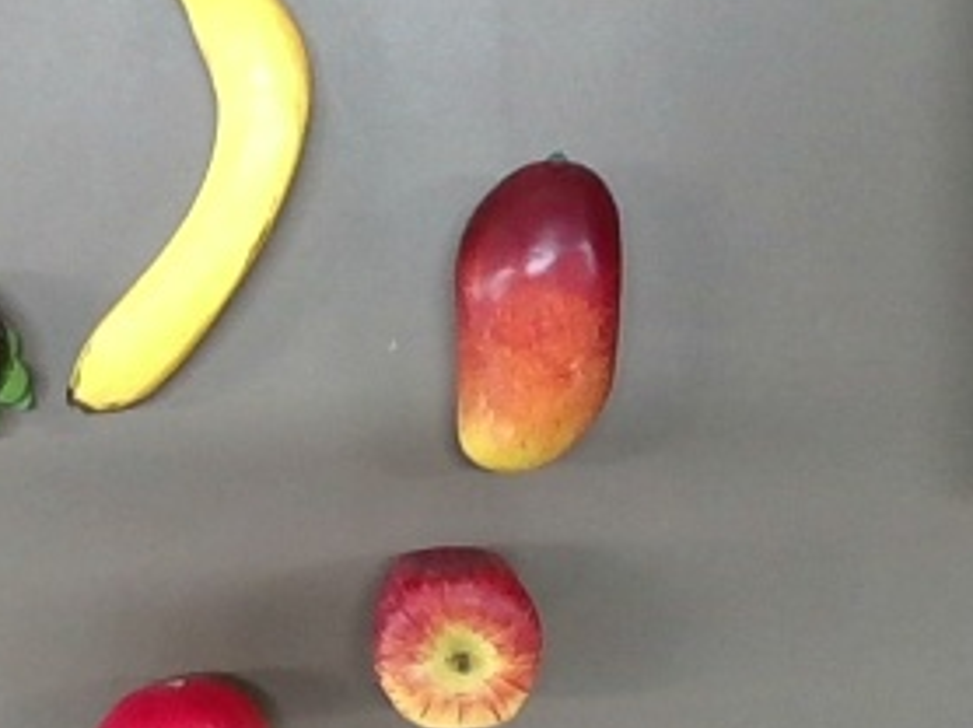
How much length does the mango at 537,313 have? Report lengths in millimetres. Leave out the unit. 115
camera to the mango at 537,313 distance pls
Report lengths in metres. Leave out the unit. 0.498
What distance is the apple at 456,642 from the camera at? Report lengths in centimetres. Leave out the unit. 50.8
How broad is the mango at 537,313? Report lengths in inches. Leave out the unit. 2.3
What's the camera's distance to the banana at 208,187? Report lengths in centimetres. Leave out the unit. 52.9
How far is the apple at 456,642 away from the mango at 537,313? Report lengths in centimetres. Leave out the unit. 12.7
